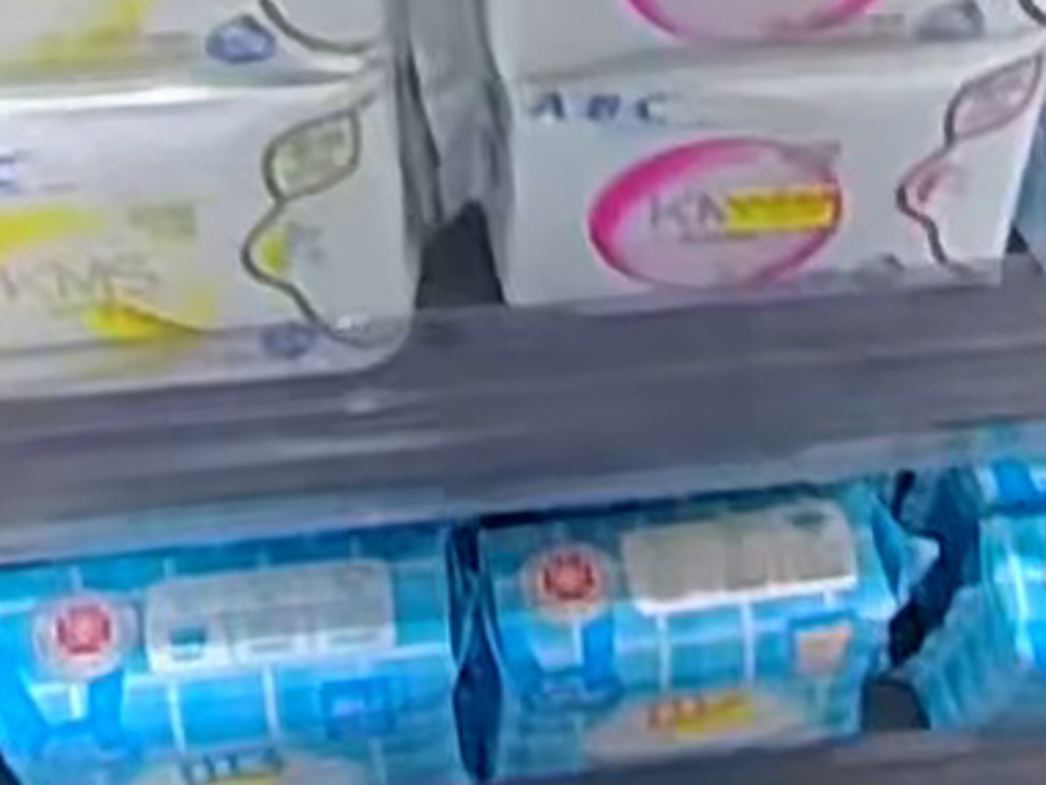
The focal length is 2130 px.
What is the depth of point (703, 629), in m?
0.580
